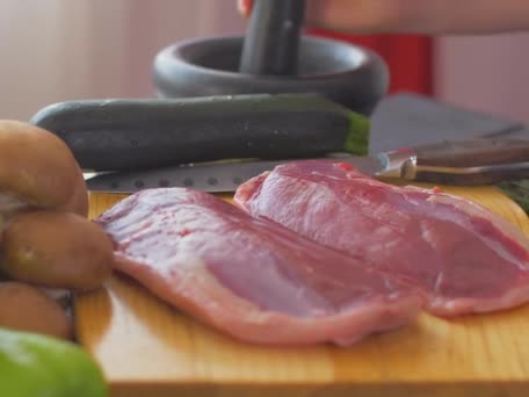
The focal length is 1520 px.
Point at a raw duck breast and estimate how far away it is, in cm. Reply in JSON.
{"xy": [249, 272], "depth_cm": 71.2}
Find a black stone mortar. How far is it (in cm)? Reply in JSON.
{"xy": [311, 77], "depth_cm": 98.0}
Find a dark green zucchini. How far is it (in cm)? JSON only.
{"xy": [202, 129], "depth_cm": 90.6}
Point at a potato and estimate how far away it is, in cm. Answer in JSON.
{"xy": [20, 163], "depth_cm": 71.3}
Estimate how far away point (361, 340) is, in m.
0.70
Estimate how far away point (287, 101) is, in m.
0.93
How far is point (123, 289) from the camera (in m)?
0.74
